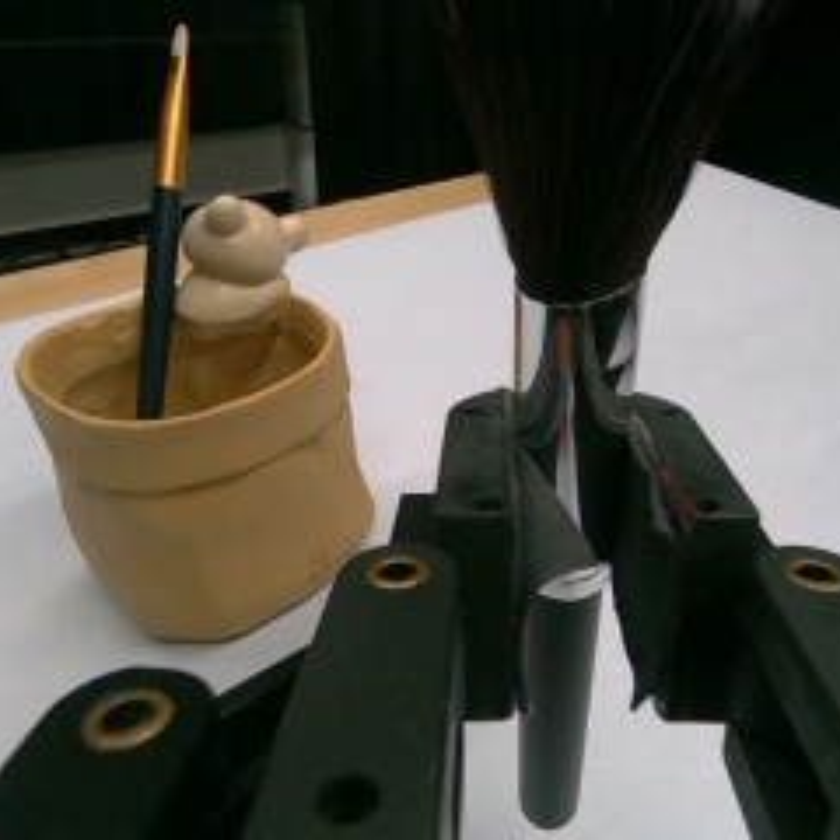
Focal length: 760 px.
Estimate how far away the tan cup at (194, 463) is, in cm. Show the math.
Physical size: about 7.4 cm
Endpoints: (64, 507), (349, 412)
Size in the image = sqrt((349 - 64)^2 + (507 - 412)^2) = 300 px
Depth = focal length * physical size / size in the image = 760 * 7.4 / 300 = 18.7 cm
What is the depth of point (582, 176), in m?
0.070
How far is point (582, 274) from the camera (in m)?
0.078
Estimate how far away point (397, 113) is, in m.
2.197
